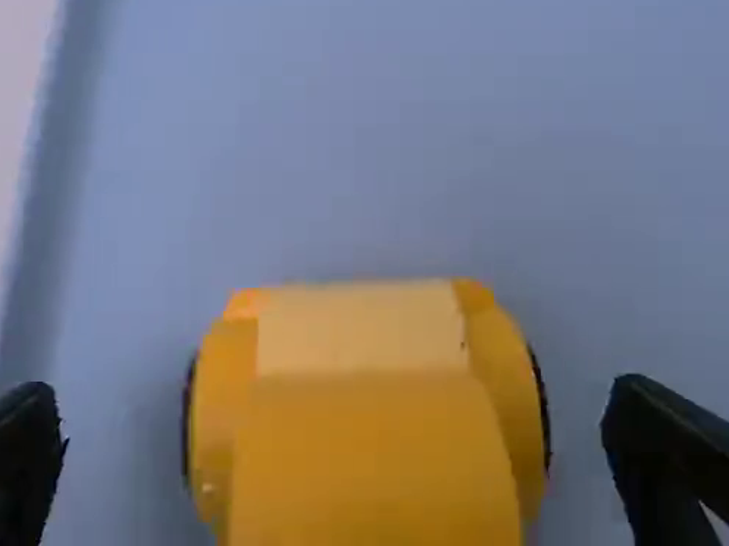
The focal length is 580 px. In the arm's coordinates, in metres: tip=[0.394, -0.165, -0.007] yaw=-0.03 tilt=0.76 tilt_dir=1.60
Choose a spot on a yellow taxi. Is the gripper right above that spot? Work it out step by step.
Yellow taxi: pixel (366, 430)
Going straight down, the gripper lands at: (335, 411)
Gap right in the image ≈ 0.005 m
Gap up in the image ≈ -0.001 m
Image right, in the arm's axes = (cos(yaw), sin(yaw)) = (cos(-0.03), sin(-0.03)) = (1.000, -0.030)
Image up, in the arm's axes = (-sin(yaw), cos(yaw)) = (0.030, 1.000)
Move = gap right · image right + gap up · image up = 0.005 · (1.000, -0.030) + (-0.001) · (0.030, 1.000) = (0.005, -0.001) m
Target = tip + move = (0.394, -0.165) + (0.005, -0.001) = (0.399, -0.166) m
Length of the move = √(0.005² + (-0.001)²) = 0.005 m
Lined up (within 0.02 m)? 0.005 < 0.02, so yes
